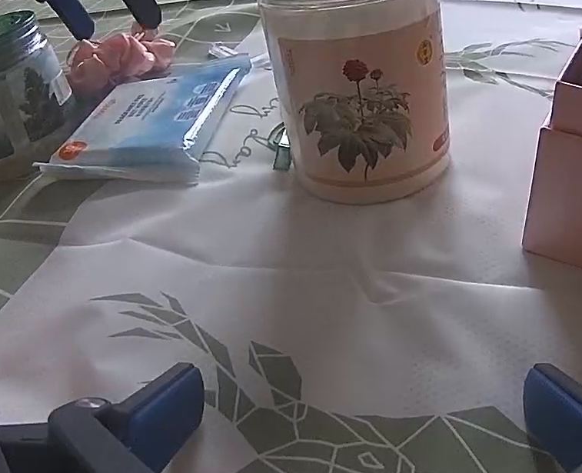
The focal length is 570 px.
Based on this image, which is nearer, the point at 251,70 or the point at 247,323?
the point at 247,323

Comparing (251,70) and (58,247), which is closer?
(58,247)

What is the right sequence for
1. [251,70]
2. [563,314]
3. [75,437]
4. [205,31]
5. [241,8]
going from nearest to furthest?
1. [75,437]
2. [563,314]
3. [251,70]
4. [205,31]
5. [241,8]

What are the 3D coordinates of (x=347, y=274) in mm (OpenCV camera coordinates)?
(20, 13, 202)

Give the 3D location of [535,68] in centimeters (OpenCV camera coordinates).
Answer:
(15.1, -10.7, 32.6)

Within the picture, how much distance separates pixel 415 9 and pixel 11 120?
0.709 feet

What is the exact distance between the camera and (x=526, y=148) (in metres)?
0.25

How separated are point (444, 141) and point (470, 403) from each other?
0.13 metres

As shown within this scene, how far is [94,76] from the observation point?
13.66 inches

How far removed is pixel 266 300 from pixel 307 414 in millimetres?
51

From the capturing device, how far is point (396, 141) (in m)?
0.22

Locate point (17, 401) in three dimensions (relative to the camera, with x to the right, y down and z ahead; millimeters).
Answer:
(-91, 53, 168)

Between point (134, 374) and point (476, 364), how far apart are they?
0.10 m

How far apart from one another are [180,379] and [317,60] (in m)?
0.13

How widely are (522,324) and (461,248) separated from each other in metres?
0.04

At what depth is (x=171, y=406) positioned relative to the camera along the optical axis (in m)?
0.12

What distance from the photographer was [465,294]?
7.26 inches

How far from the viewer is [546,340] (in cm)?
16.1

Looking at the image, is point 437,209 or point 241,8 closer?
point 437,209

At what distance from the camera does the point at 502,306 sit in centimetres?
17.7

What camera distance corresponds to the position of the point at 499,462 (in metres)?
0.13

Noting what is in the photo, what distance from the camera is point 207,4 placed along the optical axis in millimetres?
528

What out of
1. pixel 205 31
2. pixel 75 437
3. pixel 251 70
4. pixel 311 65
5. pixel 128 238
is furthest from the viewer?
pixel 205 31
